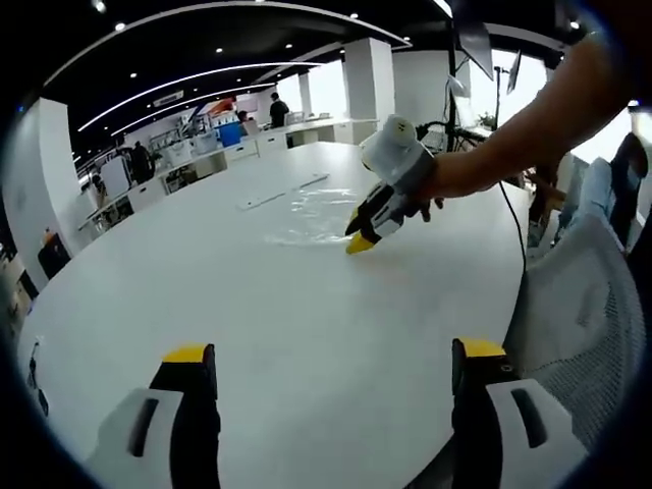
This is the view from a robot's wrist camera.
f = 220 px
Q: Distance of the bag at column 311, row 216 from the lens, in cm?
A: Roughly 46.4 cm from the viewpoint.
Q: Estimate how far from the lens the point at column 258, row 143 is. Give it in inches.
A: It's 90.7 in away.
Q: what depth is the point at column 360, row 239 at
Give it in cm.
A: Approximately 32.8 cm.
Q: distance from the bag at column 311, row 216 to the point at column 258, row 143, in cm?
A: ~235.3 cm
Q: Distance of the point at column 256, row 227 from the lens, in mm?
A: The camera is 447 mm from the point at column 256, row 227.
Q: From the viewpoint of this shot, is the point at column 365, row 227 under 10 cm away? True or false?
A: false
